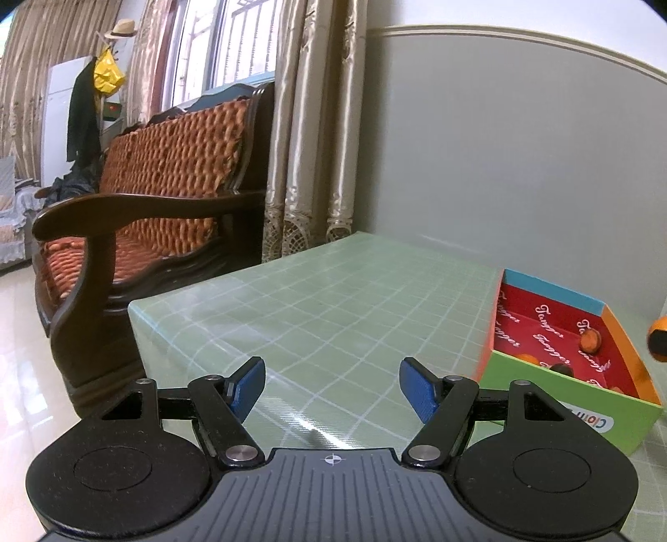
How far off is the surface at (141, 98) from whoever took this picture? Answer in a sentence.
The distance from the camera to the surface at (141, 98) is 1303 millimeters.
Please tell me whether the surface at (194, 119) or the surface at (123, 207) is farther from the camera. Answer in a sentence.
Comparing the surface at (194, 119) with the surface at (123, 207), the object at greater depth is the surface at (194, 119).
Distance from camera to the surface at (322, 370): does it exceed 100 millimeters? Yes or no?
Yes.
Distance between the surface at (123, 207) and the surface at (317, 60) please
Answer in a sentence.
A straight line from the surface at (123, 207) to the surface at (317, 60) would be 518 millimeters long.
depth from camera for the surface at (199, 212)
Answer in a sentence.
Along the camera's viewing axis, the surface at (199, 212) is 622 millimeters out.
Please tell me the depth of the surface at (317, 60) as seen from the camera. Answer in a sentence.
Along the camera's viewing axis, the surface at (317, 60) is 567 millimeters out.
